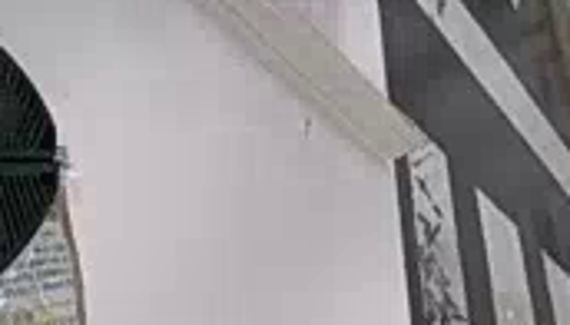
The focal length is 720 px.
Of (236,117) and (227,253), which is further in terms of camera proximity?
(236,117)

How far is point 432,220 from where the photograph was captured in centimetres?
280.1

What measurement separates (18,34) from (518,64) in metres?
5.191

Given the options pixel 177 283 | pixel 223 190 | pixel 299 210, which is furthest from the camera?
pixel 299 210

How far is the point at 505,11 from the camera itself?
17.651 ft

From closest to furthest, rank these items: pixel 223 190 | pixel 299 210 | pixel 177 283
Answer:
1. pixel 177 283
2. pixel 223 190
3. pixel 299 210

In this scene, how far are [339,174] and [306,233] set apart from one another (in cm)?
8.5

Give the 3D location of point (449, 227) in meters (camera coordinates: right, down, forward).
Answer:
(0.668, 0.264, 2.952)

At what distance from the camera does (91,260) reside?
320 mm

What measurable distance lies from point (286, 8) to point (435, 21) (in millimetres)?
3369

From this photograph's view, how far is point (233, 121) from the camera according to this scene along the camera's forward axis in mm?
452

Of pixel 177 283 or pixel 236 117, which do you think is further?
pixel 236 117

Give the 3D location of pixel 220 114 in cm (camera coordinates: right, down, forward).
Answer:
(-4.0, -2.9, 44.1)

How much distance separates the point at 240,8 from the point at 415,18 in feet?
10.209

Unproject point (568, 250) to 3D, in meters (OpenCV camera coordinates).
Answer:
(1.817, 0.564, 4.634)

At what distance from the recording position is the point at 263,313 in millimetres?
412

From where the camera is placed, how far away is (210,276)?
1.258 ft

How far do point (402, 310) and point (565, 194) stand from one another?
494.3 cm

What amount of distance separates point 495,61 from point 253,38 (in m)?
4.370

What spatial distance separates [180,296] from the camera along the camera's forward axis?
36.1 cm

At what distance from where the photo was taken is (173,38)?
1.398ft

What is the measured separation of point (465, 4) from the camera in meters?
4.382
